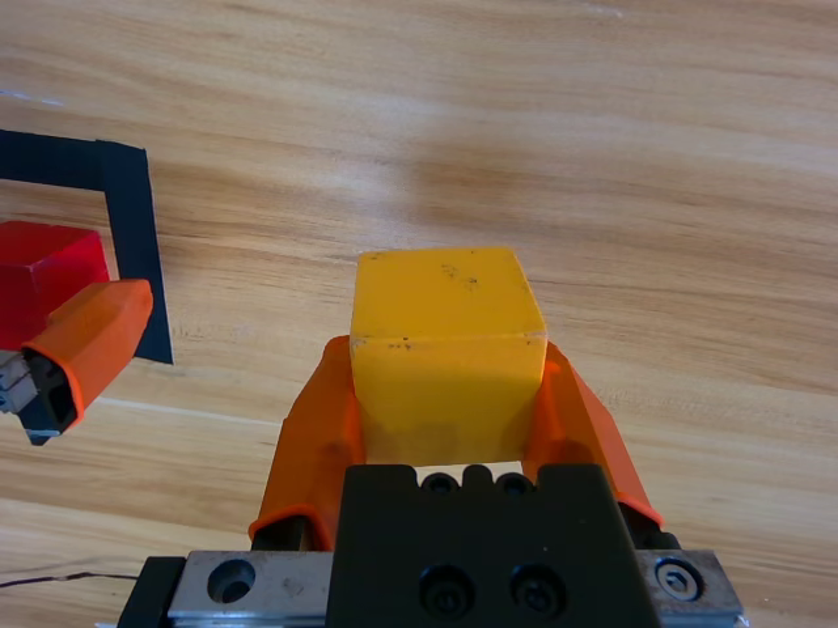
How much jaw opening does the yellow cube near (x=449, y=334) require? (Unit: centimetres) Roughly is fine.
4 cm
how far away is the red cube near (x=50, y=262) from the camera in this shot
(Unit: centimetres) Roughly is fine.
19 cm
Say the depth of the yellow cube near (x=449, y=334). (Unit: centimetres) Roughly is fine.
11 cm
